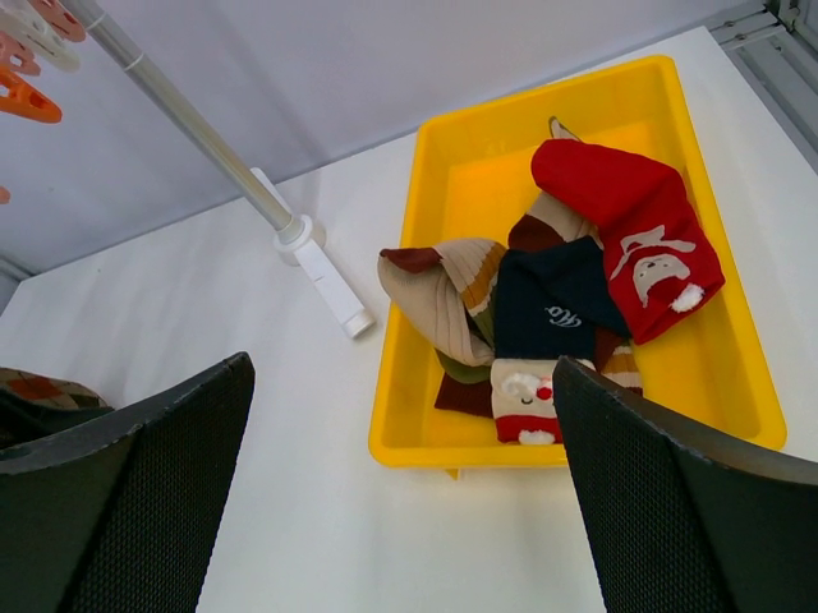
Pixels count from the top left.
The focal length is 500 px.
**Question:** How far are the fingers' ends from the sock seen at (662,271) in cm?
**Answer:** Approximately 26.3 centimetres

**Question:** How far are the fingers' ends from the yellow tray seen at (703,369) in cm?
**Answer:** Approximately 28.2 centimetres

